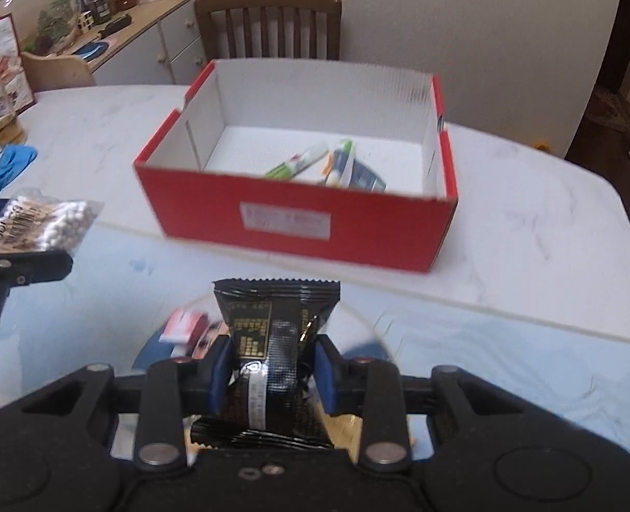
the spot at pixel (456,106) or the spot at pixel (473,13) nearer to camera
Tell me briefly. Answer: The spot at pixel (473,13), it seems.
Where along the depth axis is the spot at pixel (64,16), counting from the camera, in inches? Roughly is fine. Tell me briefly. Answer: Looks like 29in.
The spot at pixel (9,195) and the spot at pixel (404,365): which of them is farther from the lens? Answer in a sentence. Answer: My answer is the spot at pixel (9,195).
